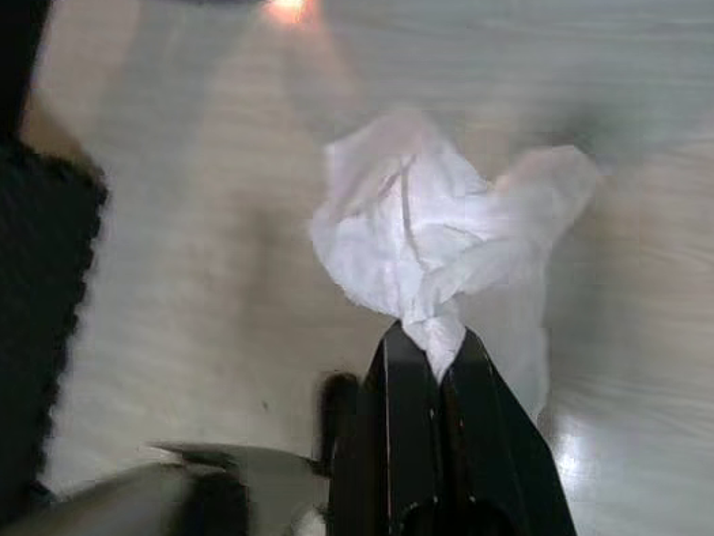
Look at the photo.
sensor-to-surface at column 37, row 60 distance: 95.2 centimetres
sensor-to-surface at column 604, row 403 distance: 58.1 centimetres
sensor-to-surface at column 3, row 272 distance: 74.9 centimetres
